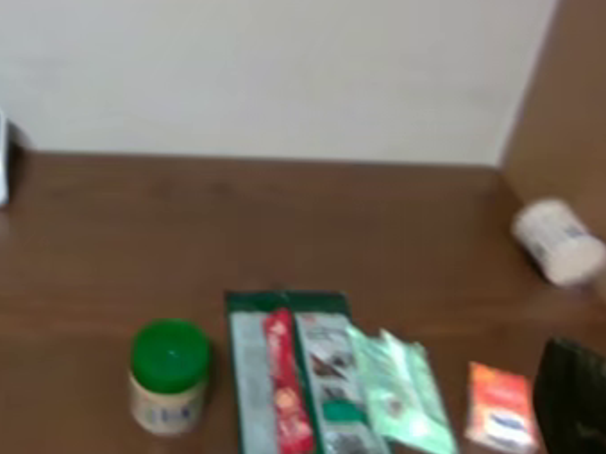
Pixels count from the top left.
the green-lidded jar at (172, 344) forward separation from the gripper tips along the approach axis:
0.321 meters
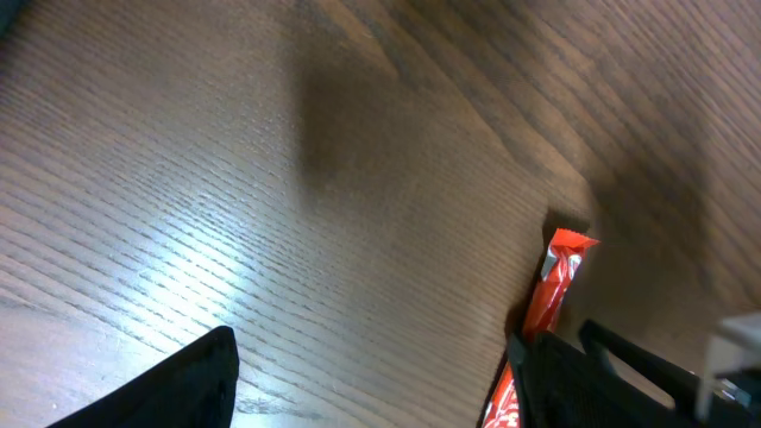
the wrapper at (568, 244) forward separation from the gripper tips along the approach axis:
0.123 meters
